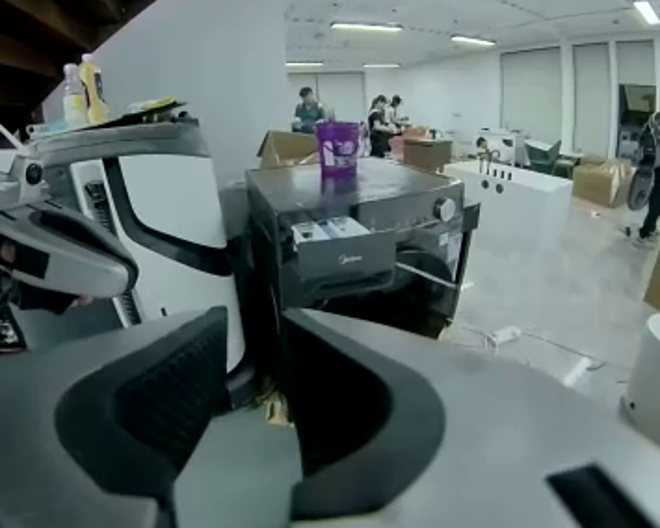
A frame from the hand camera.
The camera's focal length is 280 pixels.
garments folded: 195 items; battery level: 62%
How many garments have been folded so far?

195 items

Say which is more distant from the camera: pixel [251, 67] or the spot at [356, 240].

Pixel [251, 67].

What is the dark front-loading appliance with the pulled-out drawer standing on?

The floor

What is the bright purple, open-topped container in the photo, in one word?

Bucket

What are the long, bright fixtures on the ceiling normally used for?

They are used to light up the room.

